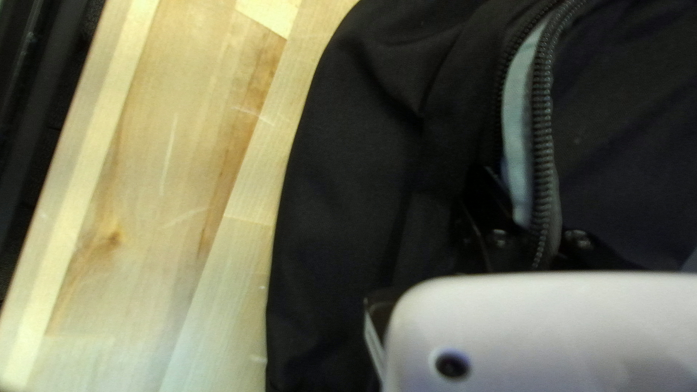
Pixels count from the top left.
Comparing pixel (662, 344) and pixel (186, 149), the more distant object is pixel (186, 149).
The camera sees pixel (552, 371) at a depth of 0.063 meters.
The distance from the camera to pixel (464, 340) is 0.069 meters.
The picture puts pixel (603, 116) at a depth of 0.213 meters.
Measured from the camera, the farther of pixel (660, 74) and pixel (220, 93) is pixel (660, 74).
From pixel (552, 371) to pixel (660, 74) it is 0.227 meters.
